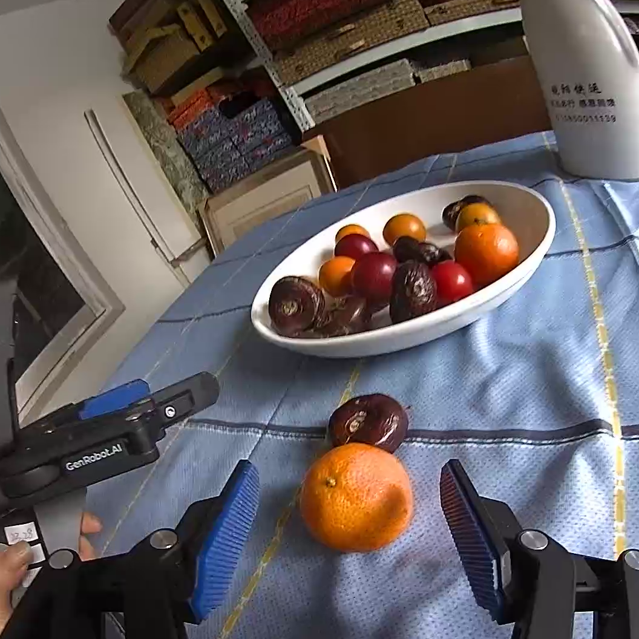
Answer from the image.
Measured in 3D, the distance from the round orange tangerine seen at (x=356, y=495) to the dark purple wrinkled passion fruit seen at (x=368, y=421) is 2.2 inches.
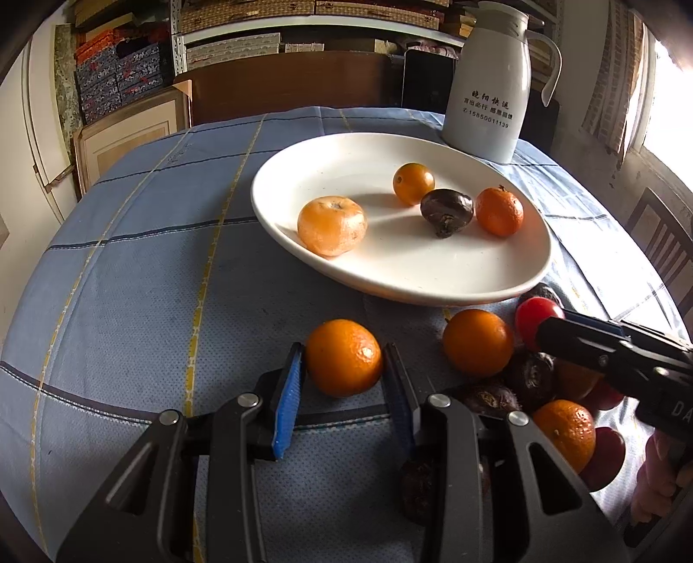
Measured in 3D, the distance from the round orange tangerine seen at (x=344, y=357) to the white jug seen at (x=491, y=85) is 17.2 inches.
